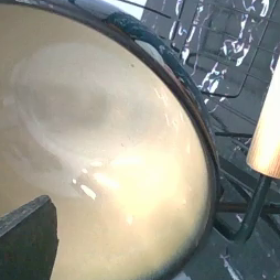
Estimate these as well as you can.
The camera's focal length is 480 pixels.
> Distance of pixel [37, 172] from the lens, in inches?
7.2in
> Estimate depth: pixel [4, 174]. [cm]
18.3cm
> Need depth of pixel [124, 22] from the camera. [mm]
138mm
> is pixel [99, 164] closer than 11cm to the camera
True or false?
false
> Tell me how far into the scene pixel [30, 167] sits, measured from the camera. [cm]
18.3cm
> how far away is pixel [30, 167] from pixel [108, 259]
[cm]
4.4cm
